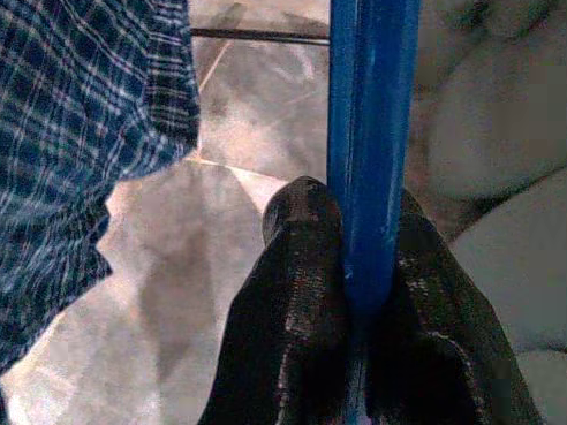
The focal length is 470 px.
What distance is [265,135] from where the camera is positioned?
77.6 centimetres

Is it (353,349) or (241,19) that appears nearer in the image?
(353,349)

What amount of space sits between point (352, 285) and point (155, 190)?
0.734m

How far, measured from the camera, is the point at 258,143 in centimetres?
77.3

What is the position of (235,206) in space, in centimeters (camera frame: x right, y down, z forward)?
(-7.6, -1.0, 75.3)

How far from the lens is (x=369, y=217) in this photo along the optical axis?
0.207 feet

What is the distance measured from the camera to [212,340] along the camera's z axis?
71.2 cm

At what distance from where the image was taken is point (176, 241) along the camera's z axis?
745 mm

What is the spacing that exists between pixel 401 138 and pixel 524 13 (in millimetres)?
430

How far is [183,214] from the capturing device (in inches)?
29.66

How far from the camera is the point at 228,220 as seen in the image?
74.9 centimetres

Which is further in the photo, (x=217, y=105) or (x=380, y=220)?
(x=217, y=105)

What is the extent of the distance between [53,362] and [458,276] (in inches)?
30.17

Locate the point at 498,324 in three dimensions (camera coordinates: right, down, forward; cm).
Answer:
(2.9, 1.5, 6.3)

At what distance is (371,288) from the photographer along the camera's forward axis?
0.207 feet

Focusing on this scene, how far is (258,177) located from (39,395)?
1.464ft

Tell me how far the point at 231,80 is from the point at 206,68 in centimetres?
4.7

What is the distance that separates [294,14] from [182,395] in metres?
0.647

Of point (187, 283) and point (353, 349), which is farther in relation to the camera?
point (187, 283)

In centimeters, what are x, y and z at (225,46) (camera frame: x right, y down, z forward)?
(-10.1, -28.9, 80.6)

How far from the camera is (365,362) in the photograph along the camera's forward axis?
0.065 metres
